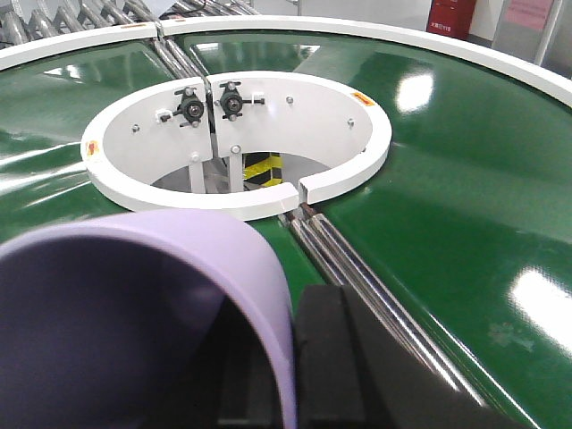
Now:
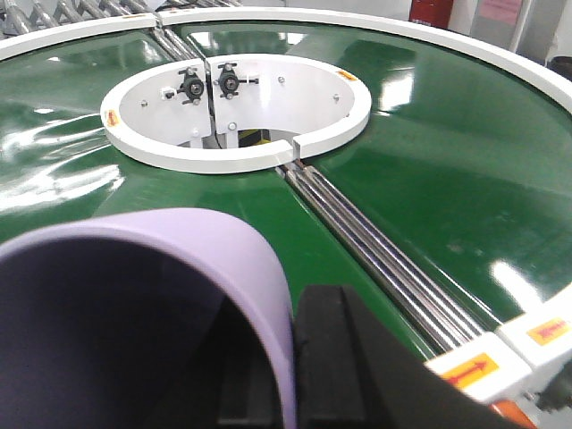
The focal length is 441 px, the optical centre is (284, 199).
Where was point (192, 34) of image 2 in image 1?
[196, 45]
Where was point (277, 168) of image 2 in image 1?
[281, 216]
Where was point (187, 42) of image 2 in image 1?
[189, 54]
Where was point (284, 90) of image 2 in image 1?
[293, 112]
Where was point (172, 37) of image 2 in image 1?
[174, 49]
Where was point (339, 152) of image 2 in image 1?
[353, 195]
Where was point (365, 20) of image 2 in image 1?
[383, 30]
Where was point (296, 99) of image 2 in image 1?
[306, 122]
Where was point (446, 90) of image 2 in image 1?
[476, 116]
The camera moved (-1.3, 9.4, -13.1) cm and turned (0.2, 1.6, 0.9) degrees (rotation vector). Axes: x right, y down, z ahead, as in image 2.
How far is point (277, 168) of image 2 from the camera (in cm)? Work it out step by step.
Same point in image 1: (281, 216)
Lens distortion: small
Without the rotation = (281, 216) rotated by (-0.2, -1.6, -0.9) degrees = (269, 218)
Shift in y = 218 − 168 = 50 px
Pixels from centre = 218 − 199 = 19 px
Depth = (focal length × move down − pixels from centre × move ahead) ÷ shift = (441 × 9.4 − 19 × (-13.1)) ÷ 50 = (4145.4 − (-248.9)) ÷ 50 = 4394.3 ÷ 50 = 87.9 cm
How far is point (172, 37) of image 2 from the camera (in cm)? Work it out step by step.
Same point in image 1: (174, 49)
Lens distortion: small
Without the rotation = (174, 49) rotated by (-0.2, -1.6, -0.9) degrees = (159, 51)
Shift in y = 51 − 37 = 14 px
Pixels from centre = 51 − 199 = -148 px
Depth = (focal length × move down − pixels from centre × move ahead) ÷ shift = (441 × 9.4 − (-148) × (-13.1)) ÷ 14 = (4145.4 − 1938.8) ÷ 14 = 2206.6 ÷ 14 = 157.6 cm
